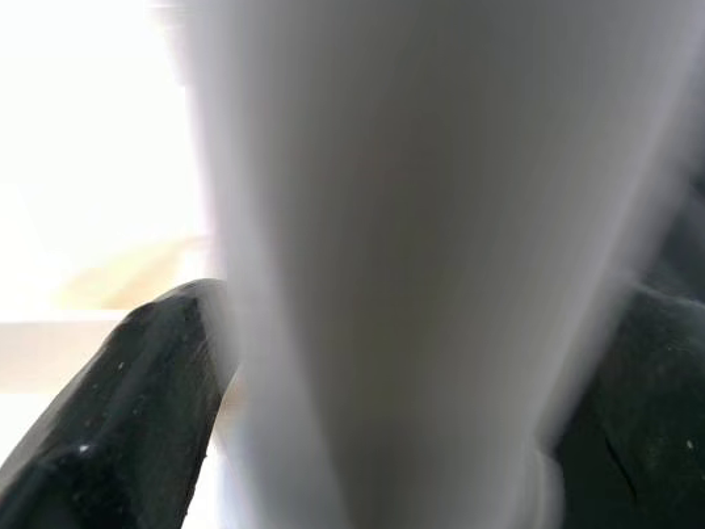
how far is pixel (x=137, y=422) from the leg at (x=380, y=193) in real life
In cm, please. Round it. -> ~4 cm
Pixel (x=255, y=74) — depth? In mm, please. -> ~80 mm
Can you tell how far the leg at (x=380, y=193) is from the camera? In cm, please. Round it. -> ~5 cm
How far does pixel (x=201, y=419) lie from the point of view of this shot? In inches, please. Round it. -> ~3 in
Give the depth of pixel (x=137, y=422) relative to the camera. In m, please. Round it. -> ~0.06 m
